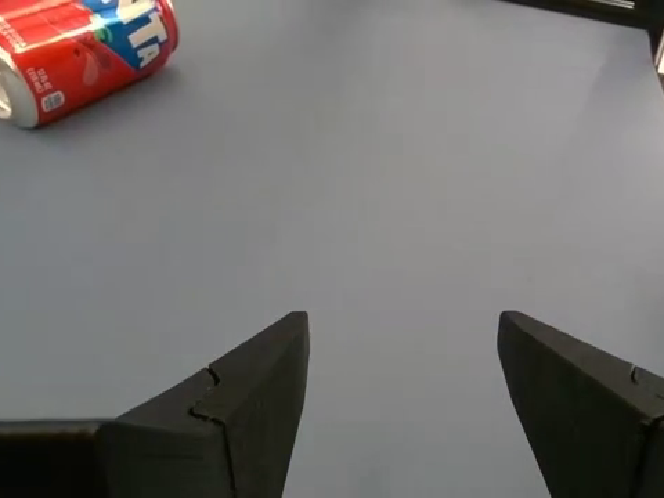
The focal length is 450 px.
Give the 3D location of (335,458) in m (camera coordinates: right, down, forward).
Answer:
(0.002, 0.079, 0.168)

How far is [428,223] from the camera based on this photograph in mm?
261

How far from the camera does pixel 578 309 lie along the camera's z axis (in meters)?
0.221

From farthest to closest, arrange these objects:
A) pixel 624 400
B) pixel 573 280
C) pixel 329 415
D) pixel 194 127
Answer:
pixel 194 127 > pixel 573 280 > pixel 329 415 > pixel 624 400

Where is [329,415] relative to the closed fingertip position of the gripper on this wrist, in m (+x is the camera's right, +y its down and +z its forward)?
(-0.018, 0.047, 0.071)

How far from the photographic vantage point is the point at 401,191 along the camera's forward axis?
28.0 cm

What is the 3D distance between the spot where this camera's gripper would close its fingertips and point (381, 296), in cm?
11.4

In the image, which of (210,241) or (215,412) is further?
(210,241)

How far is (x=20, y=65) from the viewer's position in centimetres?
26.0

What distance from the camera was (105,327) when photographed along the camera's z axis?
0.671 feet

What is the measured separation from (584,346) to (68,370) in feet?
0.632

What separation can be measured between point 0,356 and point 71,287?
0.131 ft

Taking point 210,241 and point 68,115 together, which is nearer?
point 210,241

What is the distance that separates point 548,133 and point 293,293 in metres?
0.244

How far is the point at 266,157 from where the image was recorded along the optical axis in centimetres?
29.7

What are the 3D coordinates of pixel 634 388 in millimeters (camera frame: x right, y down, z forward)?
(45, 21, 63)

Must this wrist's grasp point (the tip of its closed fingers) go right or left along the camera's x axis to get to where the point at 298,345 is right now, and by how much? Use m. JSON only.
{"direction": "left", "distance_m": 0.024}

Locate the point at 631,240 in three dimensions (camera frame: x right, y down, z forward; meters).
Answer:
(0.181, -0.006, 0.257)

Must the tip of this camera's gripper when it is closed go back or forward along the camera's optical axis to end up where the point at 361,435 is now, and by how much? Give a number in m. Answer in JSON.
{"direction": "forward", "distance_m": 0.066}

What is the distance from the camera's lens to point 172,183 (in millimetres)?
275

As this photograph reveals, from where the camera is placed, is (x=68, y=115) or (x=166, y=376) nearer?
(x=166, y=376)

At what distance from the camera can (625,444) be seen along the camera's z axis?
0.194 ft

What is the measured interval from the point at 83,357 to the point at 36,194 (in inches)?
4.71

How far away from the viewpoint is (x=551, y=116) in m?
0.353

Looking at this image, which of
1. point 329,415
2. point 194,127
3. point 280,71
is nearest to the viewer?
point 329,415

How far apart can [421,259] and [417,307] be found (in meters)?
0.033

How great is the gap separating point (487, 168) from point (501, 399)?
169 mm
